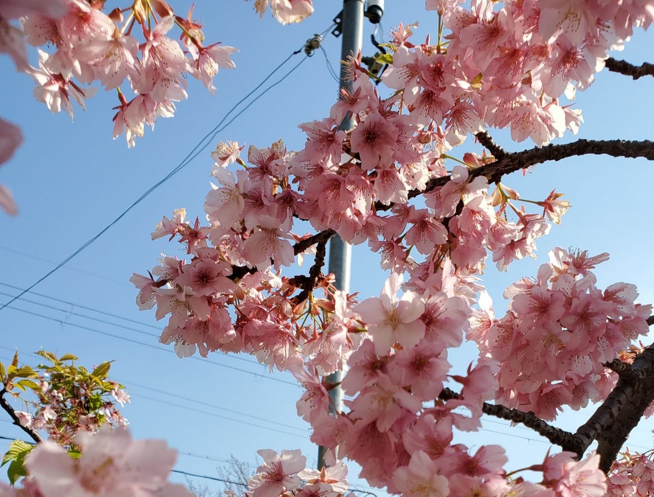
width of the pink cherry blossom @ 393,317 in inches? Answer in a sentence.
A grasp on the pink cherry blossom @ 393,317 requires a jaw opening of about 1.3 inches.

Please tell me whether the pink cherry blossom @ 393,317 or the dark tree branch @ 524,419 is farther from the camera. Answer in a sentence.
Looking at the pink cherry blossom @ 393,317 and the dark tree branch @ 524,419, the one further back is the dark tree branch.

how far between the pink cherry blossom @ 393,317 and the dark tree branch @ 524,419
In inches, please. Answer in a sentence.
Taking depth into account, the pink cherry blossom @ 393,317 and the dark tree branch @ 524,419 are 5.4 inches apart.

